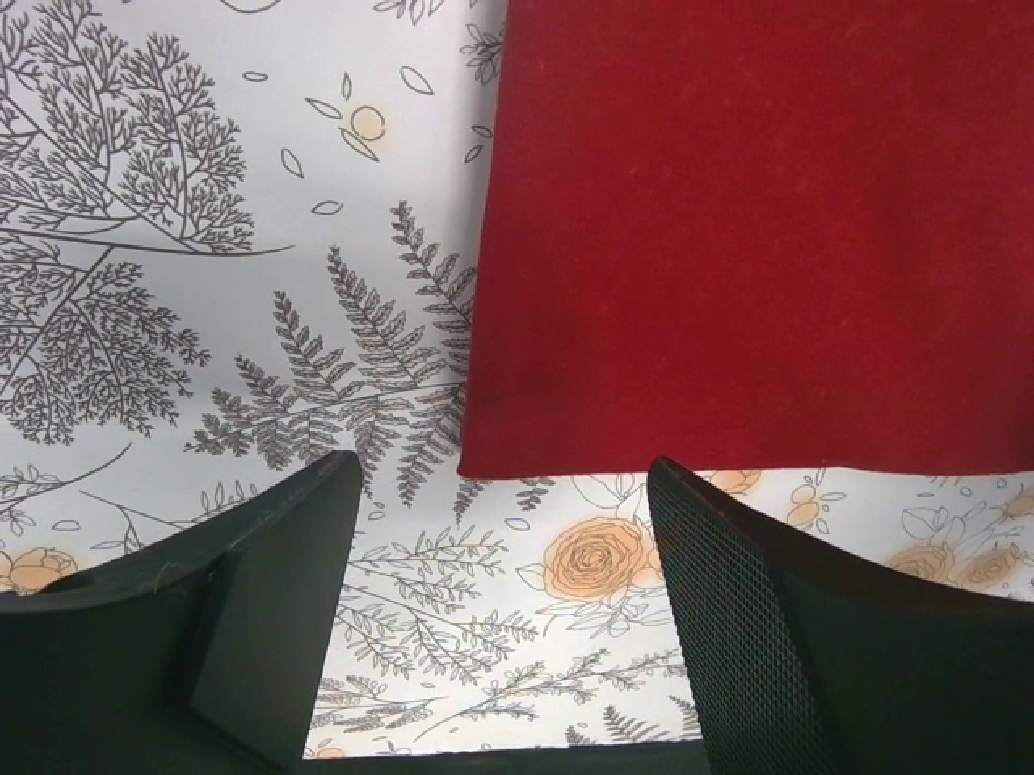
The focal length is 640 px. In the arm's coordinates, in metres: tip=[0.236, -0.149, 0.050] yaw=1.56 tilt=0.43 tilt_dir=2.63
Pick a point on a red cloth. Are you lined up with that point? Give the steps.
Red cloth: pixel (760, 257)
Where the gripper would land: (477, 409)
Gap right in the image ≈ 0.075 m
Gap up in the image ≈ 0.041 m
Image right, in the arm's axes = (cos(yaw), sin(yaw)) = (cos(1.56), sin(1.56)) = (0.011, 1.000)
Image up, in the arm's axes = (-sin(yaw), cos(yaw)) = (-1.000, 0.011)
Move = gap right × image right + gap up × image up = 0.075 × (0.011, 1.000) + 0.041 × (-1.000, 0.011) = (-0.040, 0.075) m
Goal = tip + move = (0.236, -0.149) + (-0.040, 0.075) = (0.196, -0.074) m
Length of the move = √((-0.040)² + 0.075²) = 0.085 m
Lined up (within 0.02 m)? 0.085 ≥ 0.02, so no
